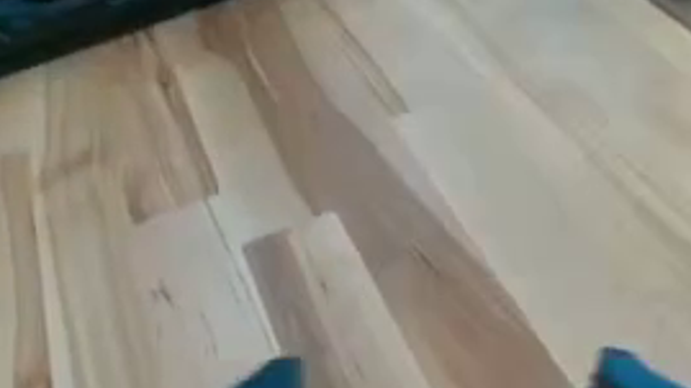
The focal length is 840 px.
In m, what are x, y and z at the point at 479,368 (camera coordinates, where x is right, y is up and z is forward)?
(0.048, -0.062, 0.292)

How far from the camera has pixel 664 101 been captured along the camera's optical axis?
37.9 centimetres

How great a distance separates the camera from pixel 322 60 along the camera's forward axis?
461 mm

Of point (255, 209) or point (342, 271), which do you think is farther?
point (255, 209)

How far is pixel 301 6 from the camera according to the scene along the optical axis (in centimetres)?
50.9

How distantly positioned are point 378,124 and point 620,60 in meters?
0.123

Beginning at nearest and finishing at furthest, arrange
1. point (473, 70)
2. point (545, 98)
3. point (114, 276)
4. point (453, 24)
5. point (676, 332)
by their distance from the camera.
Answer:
point (676, 332)
point (114, 276)
point (545, 98)
point (473, 70)
point (453, 24)

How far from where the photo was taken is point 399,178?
376 mm

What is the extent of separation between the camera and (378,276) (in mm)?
334

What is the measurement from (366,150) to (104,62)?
19.6cm

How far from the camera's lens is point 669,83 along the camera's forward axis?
0.387 meters

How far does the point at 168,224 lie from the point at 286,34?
0.512ft

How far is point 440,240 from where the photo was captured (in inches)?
13.47

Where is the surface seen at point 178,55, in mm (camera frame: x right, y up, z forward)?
(-97, 80, 496)

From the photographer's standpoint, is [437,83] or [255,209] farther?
[437,83]

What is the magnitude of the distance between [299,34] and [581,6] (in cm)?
15.8

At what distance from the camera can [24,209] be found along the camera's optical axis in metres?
0.414

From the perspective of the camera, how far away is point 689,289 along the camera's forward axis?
0.299 meters

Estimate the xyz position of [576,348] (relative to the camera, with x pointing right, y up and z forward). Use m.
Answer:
(0.082, -0.055, 0.290)

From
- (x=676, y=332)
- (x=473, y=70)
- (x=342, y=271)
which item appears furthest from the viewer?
(x=473, y=70)

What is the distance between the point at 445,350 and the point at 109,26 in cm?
32.7

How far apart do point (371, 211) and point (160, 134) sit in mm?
136

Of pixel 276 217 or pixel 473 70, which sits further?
pixel 473 70
